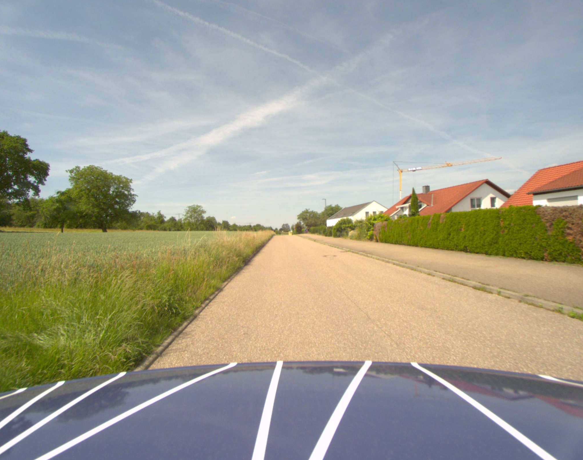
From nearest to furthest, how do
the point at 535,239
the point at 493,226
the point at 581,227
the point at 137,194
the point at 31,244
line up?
the point at 581,227, the point at 535,239, the point at 493,226, the point at 31,244, the point at 137,194

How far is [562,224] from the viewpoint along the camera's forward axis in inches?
308

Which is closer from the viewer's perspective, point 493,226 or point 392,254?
point 493,226

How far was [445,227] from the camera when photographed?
12971 millimetres

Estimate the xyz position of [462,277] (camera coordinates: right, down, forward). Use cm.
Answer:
(476, 134, 756)

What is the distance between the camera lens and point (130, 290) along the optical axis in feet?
11.8

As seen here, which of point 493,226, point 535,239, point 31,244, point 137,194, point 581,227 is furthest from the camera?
point 137,194

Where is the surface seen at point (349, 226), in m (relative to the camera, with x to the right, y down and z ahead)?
(7.11, -0.35, 33.05)

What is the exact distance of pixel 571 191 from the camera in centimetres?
1810

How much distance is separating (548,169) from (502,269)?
2349 cm

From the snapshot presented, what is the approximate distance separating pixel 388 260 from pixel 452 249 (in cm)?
326

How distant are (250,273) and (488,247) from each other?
916 cm

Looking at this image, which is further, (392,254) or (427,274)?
(392,254)

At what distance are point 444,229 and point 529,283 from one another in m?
6.73

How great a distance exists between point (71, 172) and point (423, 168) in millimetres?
79178

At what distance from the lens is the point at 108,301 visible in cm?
345

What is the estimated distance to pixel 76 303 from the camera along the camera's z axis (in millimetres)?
3660

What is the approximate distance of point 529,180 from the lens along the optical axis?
2438cm

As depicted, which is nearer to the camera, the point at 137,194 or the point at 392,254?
the point at 392,254

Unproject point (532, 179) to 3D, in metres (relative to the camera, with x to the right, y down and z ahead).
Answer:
(21.40, -4.45, 24.37)

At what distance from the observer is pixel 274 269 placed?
1083cm

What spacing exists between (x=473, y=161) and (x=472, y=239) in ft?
210

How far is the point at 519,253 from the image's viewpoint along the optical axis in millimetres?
9118
